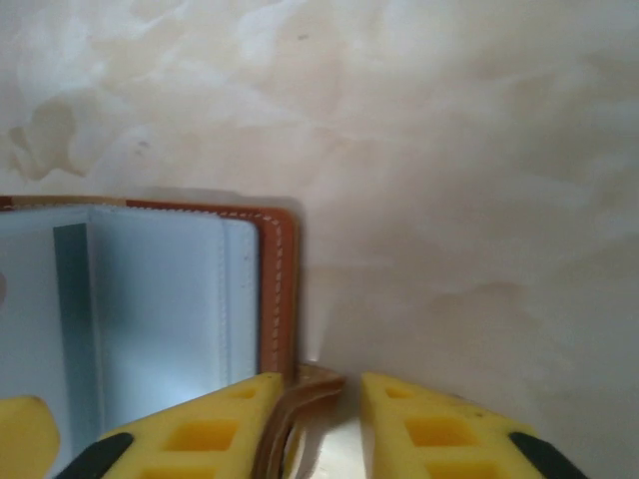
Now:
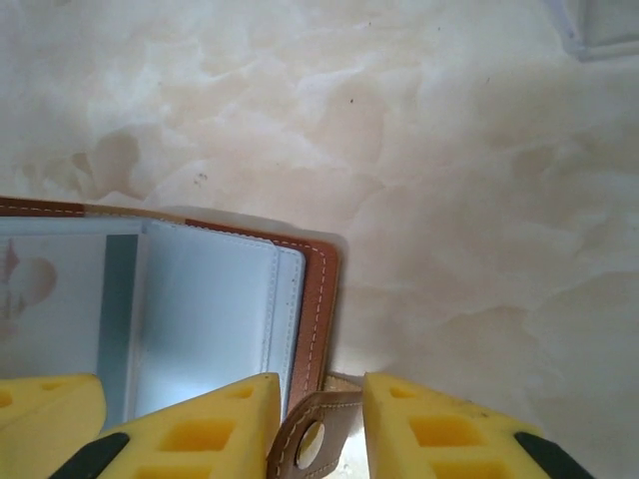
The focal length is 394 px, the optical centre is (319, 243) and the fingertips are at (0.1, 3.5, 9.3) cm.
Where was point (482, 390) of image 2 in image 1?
[474, 381]
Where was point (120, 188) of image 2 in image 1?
[60, 164]
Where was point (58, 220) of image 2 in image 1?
out of view
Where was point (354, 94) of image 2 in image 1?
[307, 27]
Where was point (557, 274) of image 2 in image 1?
[562, 240]
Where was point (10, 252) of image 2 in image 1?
out of view
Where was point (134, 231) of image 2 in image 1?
[81, 219]
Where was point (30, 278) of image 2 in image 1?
out of view
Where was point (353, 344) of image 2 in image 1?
[322, 328]
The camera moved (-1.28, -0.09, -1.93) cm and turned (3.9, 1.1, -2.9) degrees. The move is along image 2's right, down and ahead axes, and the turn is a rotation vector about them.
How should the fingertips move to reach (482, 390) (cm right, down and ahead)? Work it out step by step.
Same point in image 1: (474, 381)
Lens distortion: small
With the camera's turn undone = (474, 381) rotated by (-3.9, -1.1, 2.9) degrees = (461, 418)
Disparity in y = 418 - 390 = 28 px
Pixels from centre = 418 - 243 = 175 px
Depth = (focal length * move down - pixels from centre * move ahead) / disparity = (394 * (-0.09) - 175 * (-1.93)) / 28 = (-35.46 - (-337.75)) / 28 = 302.29 / 28 = 10.8 cm
Right of the camera = (x - centre x) * depth / focal length = (482 - 319) * 10.8 / 394 = 4.5 cm
Down from the camera = (y - centre y) * depth / focal length = (390 - 243) * 10.8 / 394 = 4.0 cm
From the fingertips = (right, down, depth) - fingertips = (4.5, 4.0, 10.8) - (0.1, 3.5, 9.3) = (4.4, 0.5, 1.5) cm
Would closing now pinch that exact spot? maybe
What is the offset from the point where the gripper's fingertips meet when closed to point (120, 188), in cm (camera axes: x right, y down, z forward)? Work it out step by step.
Same point in image 1: (60, 164)
Lens distortion: small
With the camera's turn undone = (60, 164) rotated by (-3.9, -1.1, 2.9) degrees = (56, 178)
Disparity in x = 56 - 120 = -64 px
Pixels from centre = 56 - 319 = -263 px
Depth = (focal length * move right - pixels from centre * move ahead) / disparity = (394 * (-1.28) - (-263) * (-1.93)) / (-64) = (-504.32 - 507.59) / (-64) = -1011.91 / (-64) = 15.8 cm
Right of the camera ~ -8.1 cm
Down from the camera ~ -2.3 cm
From the fingertips = (right, down, depth) - fingertips = (-8.1, -2.3, 15.8) - (0.1, 3.5, 9.3) = (-8.2, -5.8, 6.5) cm
Would closing now pinch that exact spot? no
